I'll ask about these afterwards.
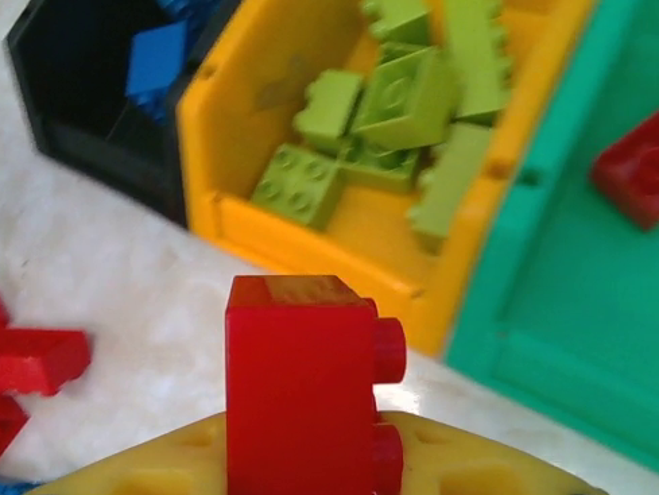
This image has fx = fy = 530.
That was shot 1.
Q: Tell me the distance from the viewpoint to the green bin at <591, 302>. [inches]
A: 8.3 inches
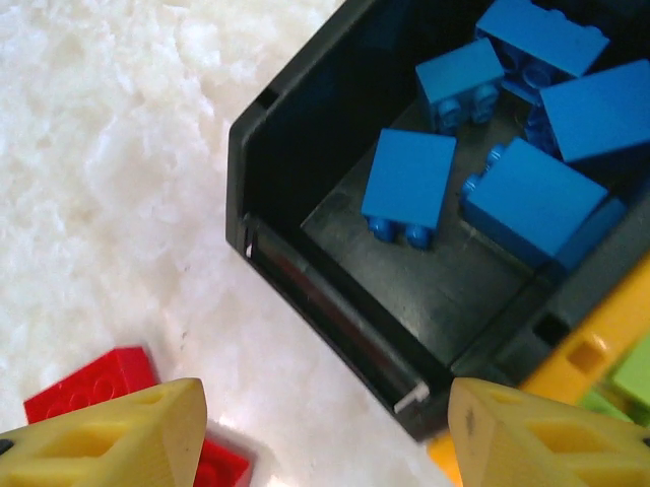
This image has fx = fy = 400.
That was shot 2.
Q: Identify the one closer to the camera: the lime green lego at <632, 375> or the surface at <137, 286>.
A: the lime green lego at <632, 375>
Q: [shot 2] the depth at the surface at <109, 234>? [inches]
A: 9.6 inches
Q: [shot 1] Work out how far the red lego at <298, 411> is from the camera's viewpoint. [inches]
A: 2.6 inches
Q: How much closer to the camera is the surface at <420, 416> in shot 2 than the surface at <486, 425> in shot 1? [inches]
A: 3.0 inches
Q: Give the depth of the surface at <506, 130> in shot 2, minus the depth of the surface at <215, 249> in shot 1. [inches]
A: -3.2 inches
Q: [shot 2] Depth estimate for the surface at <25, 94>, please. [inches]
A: 11.4 inches
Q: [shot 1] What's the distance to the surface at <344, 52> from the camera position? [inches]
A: 10.2 inches
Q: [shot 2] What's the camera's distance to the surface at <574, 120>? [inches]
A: 5.9 inches
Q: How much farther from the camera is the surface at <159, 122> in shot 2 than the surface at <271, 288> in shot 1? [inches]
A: 6.7 inches
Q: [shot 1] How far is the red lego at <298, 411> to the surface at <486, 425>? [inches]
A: 6.6 inches
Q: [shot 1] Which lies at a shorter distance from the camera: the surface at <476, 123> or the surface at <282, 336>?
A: the surface at <282, 336>
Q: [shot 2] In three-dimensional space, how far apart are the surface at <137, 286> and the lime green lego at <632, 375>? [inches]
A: 9.2 inches
